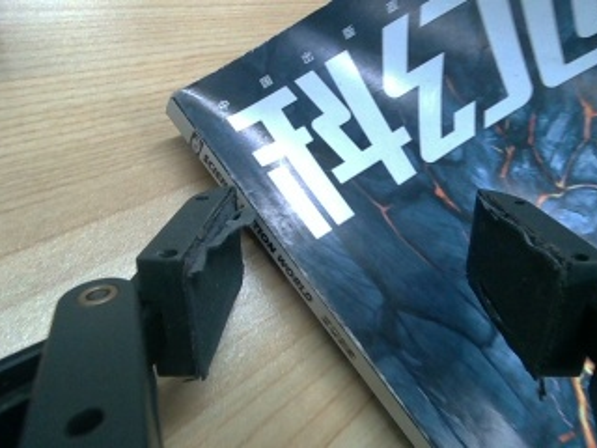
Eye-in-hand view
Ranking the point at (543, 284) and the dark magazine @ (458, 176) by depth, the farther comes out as the dark magazine @ (458, 176).
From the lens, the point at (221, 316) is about 82 millimeters away.
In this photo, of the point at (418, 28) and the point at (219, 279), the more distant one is the point at (418, 28).
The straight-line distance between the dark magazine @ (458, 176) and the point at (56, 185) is 104 millimeters.
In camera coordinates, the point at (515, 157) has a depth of 114 millimeters.
